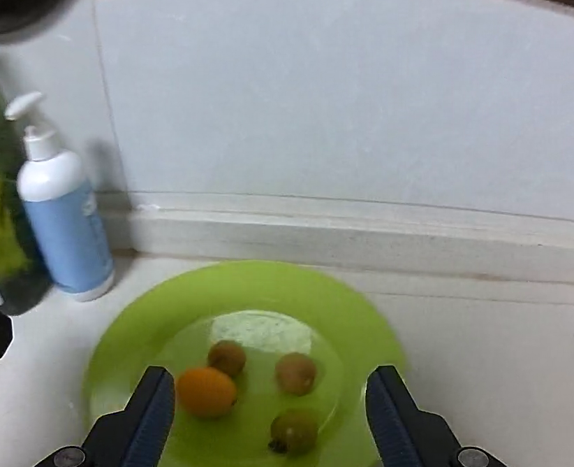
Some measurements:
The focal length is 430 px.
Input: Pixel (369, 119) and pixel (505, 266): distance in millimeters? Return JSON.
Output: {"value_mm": 189}
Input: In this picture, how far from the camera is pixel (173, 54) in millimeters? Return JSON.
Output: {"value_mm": 318}
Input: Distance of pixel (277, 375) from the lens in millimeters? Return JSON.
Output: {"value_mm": 277}
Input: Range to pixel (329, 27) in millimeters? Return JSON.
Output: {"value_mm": 293}
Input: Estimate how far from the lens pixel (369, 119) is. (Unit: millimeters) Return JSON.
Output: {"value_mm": 331}
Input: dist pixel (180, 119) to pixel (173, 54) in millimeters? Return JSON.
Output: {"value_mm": 57}
